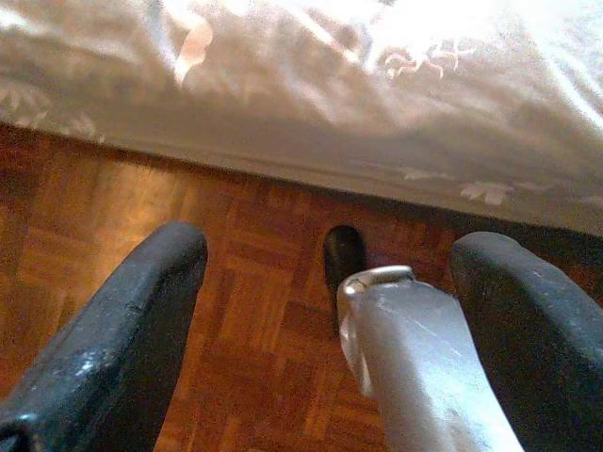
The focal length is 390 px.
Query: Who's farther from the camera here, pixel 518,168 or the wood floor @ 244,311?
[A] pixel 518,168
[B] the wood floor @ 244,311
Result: B
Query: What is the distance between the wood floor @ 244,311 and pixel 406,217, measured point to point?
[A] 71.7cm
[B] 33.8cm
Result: B
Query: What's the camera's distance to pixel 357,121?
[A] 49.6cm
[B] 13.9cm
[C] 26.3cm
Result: C
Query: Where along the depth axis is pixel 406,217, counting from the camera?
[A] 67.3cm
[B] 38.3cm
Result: A
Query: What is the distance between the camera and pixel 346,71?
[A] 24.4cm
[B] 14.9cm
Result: A
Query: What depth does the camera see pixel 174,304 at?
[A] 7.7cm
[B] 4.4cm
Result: A
